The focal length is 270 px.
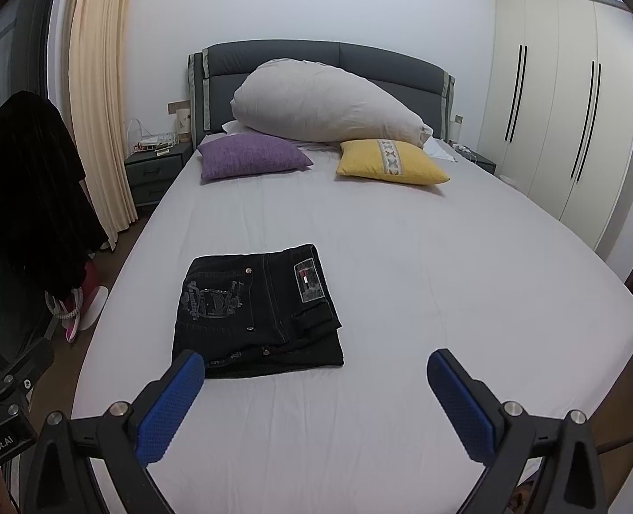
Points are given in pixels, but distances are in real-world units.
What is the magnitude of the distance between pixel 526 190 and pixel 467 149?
70.1 cm

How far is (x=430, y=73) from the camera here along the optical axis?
1809 millimetres

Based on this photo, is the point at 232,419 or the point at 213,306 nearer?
the point at 232,419

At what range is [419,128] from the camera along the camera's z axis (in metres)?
1.250

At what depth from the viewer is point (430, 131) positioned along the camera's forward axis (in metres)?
1.271

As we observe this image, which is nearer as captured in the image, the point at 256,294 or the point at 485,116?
the point at 256,294

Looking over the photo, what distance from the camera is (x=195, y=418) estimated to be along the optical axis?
299 millimetres

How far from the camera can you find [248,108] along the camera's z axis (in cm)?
130.2

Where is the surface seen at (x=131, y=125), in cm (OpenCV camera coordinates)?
(-149.5, -109.5, 166.2)

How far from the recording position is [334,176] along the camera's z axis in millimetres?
1059

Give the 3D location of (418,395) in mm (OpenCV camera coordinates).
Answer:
(156, 207, 354)

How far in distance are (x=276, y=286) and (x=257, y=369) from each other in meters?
0.157

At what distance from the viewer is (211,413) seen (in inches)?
12.16

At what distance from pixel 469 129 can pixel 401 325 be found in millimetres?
2767

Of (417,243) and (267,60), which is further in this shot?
(267,60)

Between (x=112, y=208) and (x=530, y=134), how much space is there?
3481 mm

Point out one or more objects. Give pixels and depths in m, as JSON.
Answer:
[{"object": "pants", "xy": [257, 310], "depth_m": 0.442}]

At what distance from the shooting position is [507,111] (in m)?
1.913
